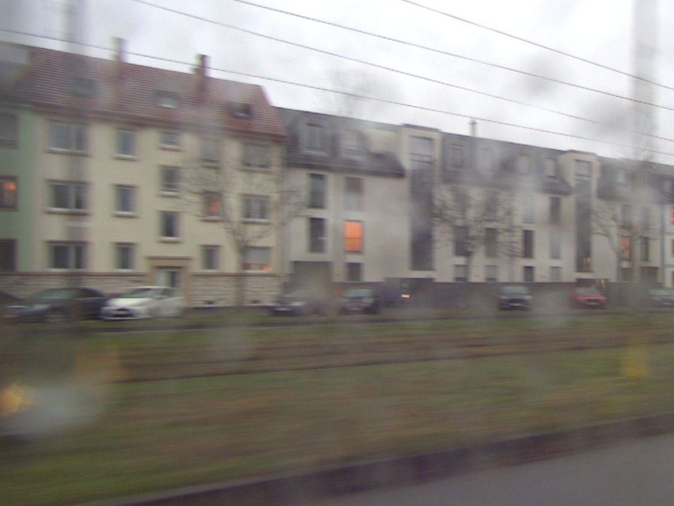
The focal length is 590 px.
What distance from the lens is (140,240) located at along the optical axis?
117 ft

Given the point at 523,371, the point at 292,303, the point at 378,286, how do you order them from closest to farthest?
the point at 523,371 → the point at 292,303 → the point at 378,286

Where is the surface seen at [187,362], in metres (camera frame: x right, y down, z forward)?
(-2.18, 1.58, 9.14)

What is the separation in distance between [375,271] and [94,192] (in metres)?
17.4

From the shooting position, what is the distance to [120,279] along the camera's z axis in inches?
1380

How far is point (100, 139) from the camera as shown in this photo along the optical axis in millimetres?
35030

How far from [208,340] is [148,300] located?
13.0 meters

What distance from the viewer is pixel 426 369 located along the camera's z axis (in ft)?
26.1

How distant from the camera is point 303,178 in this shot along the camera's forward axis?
39240 millimetres

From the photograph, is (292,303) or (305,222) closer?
(292,303)

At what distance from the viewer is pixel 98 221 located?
114 feet

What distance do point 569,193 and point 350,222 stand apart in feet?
67.2

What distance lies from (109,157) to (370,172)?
15.9 m

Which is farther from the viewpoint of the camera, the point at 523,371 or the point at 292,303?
the point at 292,303

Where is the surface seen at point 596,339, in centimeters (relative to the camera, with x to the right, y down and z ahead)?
(547, 176, 1164)

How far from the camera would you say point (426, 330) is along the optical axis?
1431 cm

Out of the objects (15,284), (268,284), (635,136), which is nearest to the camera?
(635,136)

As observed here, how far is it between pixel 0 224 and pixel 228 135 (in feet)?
41.4

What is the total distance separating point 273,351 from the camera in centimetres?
1045

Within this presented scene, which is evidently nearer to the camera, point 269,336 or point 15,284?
point 269,336

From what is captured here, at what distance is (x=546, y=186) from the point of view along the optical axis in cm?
4659

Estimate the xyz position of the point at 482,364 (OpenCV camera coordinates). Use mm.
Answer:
(2170, 1598, 8518)

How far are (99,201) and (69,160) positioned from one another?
20.6m
